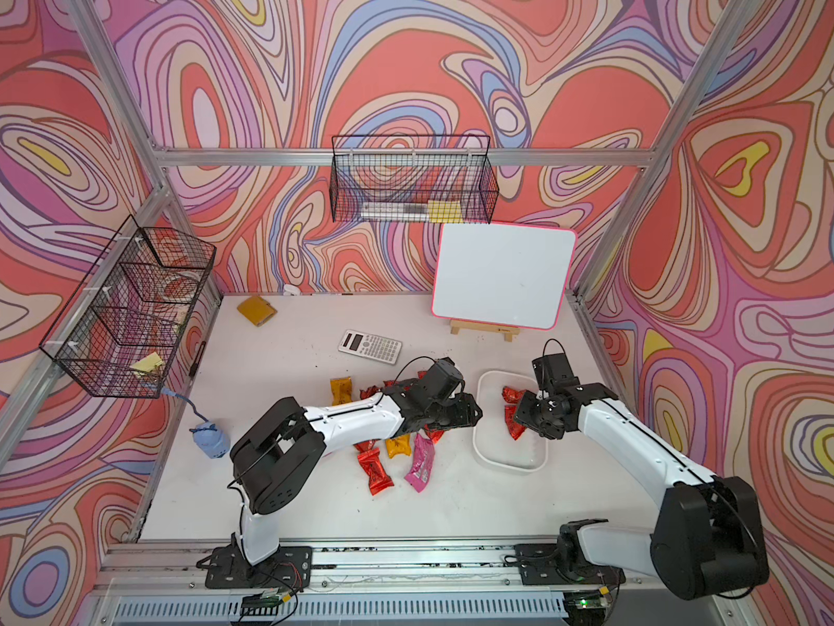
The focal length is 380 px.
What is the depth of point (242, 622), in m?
0.701
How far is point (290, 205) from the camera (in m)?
1.034
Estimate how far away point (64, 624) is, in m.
0.668
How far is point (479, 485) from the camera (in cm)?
85.6
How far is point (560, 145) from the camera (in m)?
0.922
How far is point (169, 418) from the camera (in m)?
1.001
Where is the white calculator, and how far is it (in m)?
(381, 348), 1.073 m
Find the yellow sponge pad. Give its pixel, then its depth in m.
(255, 308), 1.181 m
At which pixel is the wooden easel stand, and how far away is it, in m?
(508, 331), 1.066 m
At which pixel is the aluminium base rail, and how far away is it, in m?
(437, 582), 0.741 m
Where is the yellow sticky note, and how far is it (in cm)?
(151, 360), 73.4 cm
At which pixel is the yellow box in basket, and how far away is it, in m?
(440, 211), 0.836 m
